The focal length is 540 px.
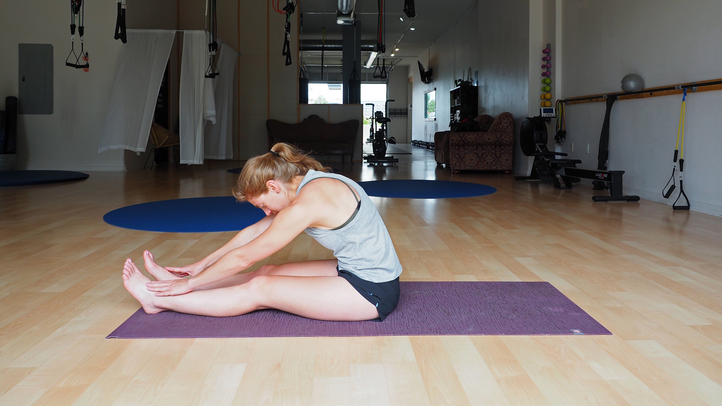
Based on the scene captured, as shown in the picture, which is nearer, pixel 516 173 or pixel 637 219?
pixel 637 219

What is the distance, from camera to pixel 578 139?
22.5 feet

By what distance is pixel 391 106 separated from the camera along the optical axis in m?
23.4

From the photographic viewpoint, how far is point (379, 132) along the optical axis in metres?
10.3

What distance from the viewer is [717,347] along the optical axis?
1.69m

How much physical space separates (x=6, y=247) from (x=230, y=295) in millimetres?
2028

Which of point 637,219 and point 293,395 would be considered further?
point 637,219

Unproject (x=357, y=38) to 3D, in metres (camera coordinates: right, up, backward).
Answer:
(-0.08, 3.96, -12.85)

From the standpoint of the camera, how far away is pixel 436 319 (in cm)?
193

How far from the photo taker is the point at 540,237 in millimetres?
3498

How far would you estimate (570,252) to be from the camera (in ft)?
10.0

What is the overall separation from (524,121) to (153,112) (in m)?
5.09

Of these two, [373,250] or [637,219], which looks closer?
[373,250]

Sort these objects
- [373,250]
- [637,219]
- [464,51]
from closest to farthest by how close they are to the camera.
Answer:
[373,250] → [637,219] → [464,51]

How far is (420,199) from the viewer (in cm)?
538

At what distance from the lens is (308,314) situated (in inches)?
73.0

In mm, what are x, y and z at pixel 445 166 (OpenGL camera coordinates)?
(1545, 659, -9734)

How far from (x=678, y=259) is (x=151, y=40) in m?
7.23

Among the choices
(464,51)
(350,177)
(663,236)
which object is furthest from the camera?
(464,51)

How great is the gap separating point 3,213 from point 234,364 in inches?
145

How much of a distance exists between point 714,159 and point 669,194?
49 cm

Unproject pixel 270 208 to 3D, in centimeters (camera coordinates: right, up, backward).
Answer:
(-30, -2, -180)

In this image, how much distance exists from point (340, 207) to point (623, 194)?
190 inches
